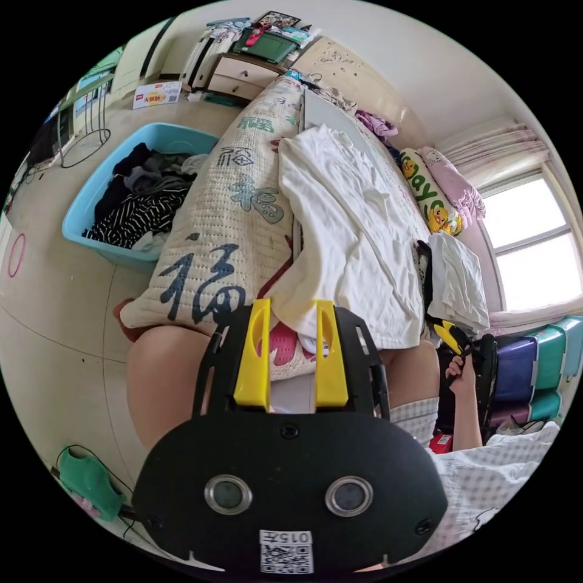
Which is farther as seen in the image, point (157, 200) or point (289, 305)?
point (157, 200)

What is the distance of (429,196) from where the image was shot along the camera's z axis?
3.366ft

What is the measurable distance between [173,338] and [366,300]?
0.30m

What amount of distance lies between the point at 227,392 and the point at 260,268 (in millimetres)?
159

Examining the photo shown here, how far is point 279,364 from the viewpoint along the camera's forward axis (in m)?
0.23

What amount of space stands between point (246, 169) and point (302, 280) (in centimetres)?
21.7

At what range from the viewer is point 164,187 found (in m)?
0.41

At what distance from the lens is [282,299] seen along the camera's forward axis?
7.90 inches

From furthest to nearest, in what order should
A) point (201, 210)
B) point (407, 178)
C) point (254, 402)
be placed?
point (407, 178)
point (201, 210)
point (254, 402)

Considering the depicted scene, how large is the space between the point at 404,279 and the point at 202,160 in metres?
0.88

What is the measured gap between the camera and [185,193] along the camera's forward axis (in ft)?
1.44

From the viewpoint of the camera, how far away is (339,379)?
0.07 meters

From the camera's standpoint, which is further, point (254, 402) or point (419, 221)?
point (419, 221)

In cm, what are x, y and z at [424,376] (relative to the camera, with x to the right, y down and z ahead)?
(38.7, 23.5, 38.2)

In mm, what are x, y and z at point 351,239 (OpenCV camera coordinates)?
(113, -113, 312)

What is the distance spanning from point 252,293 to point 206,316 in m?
0.06

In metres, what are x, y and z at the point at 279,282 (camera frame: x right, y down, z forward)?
(-0.018, -0.019, 0.210)

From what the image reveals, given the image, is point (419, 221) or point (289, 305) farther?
point (419, 221)

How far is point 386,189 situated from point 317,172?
46.8 centimetres

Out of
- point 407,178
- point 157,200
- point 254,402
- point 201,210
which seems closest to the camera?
point 254,402

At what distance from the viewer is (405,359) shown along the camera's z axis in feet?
1.46

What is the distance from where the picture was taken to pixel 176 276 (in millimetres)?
163

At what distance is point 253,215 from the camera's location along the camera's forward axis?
0.714ft
